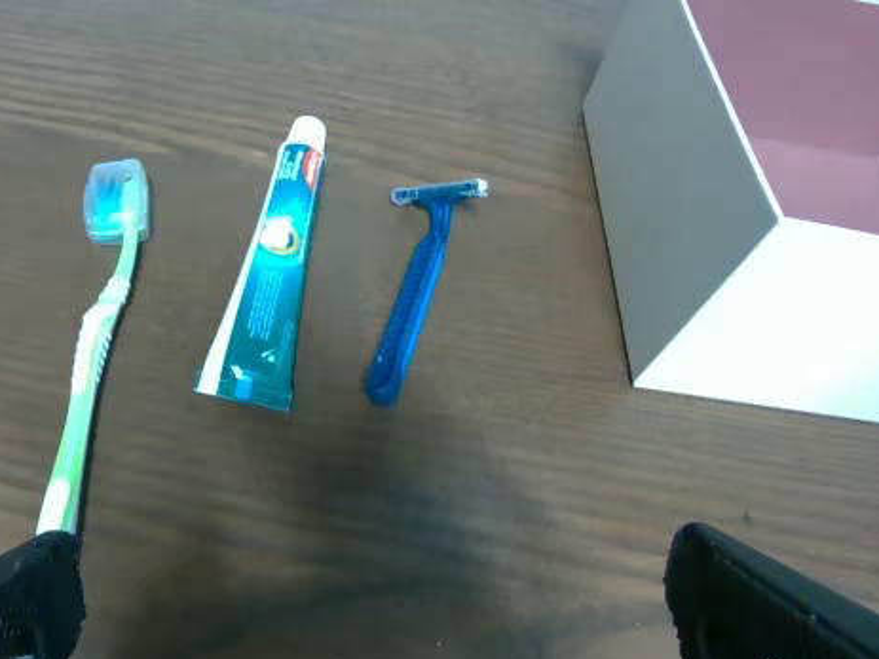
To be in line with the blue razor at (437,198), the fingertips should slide 4 cm right.
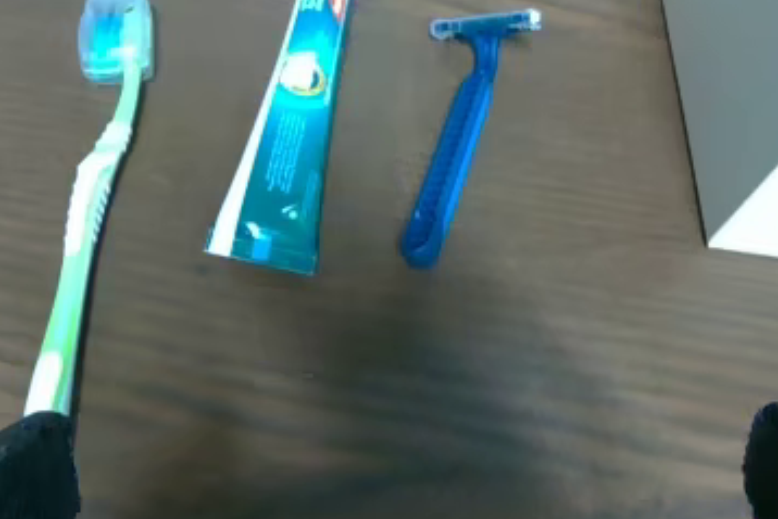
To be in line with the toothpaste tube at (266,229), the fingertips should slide 4 cm left.
